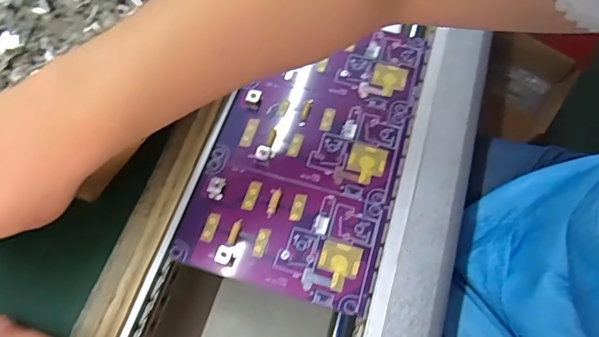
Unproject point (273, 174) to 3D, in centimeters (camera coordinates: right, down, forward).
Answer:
(-2.0, 0.5, 36.4)

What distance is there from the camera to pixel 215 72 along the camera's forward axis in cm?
25.5

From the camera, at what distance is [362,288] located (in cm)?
32.6

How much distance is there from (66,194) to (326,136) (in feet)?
0.659

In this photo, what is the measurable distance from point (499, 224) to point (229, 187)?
0.998 ft

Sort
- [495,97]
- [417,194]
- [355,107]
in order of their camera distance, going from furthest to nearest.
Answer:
1. [495,97]
2. [355,107]
3. [417,194]

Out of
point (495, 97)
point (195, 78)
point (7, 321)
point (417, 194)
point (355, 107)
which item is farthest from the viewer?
point (495, 97)

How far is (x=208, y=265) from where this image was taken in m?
0.332

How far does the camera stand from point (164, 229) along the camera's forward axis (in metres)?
0.336

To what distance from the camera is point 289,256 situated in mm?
335

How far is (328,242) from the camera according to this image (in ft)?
1.113

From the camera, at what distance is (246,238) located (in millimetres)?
340

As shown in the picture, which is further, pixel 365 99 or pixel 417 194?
pixel 365 99

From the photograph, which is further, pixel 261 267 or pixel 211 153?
pixel 211 153

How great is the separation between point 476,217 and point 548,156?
137 millimetres

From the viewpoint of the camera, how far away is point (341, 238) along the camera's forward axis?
1.120 ft

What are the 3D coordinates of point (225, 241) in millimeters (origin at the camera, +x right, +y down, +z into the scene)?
(-54, 53, 339)

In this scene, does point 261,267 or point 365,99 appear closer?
point 261,267

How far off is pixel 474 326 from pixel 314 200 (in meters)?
0.227

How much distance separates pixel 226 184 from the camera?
0.360 m

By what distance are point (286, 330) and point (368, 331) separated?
161 mm

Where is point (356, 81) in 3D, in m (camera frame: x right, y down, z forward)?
(0.049, -0.076, 0.403)

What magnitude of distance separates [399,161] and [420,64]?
99 mm
